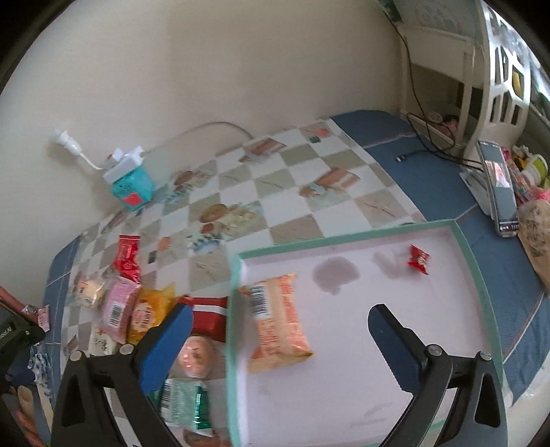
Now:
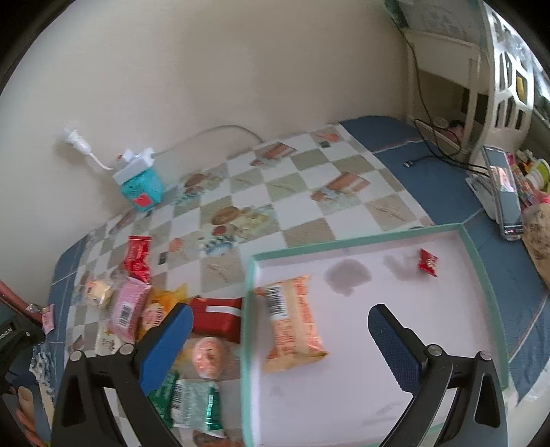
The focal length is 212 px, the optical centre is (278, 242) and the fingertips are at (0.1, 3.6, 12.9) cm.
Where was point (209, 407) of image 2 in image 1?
[197, 407]
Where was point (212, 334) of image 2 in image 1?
[199, 333]
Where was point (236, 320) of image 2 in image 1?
[222, 320]
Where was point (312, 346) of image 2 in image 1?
[296, 346]
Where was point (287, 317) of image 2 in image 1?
[271, 317]
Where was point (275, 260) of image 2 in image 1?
[261, 258]
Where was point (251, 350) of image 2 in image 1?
[236, 349]
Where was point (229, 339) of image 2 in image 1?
[215, 338]
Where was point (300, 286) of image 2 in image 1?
[285, 285]
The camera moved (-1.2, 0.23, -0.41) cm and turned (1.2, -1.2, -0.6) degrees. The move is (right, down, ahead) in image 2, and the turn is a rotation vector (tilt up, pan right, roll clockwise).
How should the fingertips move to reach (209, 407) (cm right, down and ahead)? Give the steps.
Match in image 1: (197, 407)
Lens distortion: too large to triangulate
Estimated depth ≈ 16.3 cm
Right of the camera ≈ -7.3 cm
Down from the camera ≈ 17.4 cm
Offset = (right, down, depth) − fingertips = (-7.3, 17.4, 16.3) − (0.1, 3.6, 12.9) = (-7.4, 13.8, 3.4) cm
Between the fingers? no
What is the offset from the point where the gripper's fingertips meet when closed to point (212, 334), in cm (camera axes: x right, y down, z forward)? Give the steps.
Match in image 1: (199, 333)
Lens distortion: too large to triangulate
Estimated depth ≈ 22.2 cm
Right of the camera ≈ -7.7 cm
Down from the camera ≈ 10.8 cm
Offset = (right, down, depth) − fingertips = (-7.7, 10.8, 22.2) − (0.1, 3.6, 12.9) = (-7.8, 7.2, 9.3) cm
Between the fingers? no
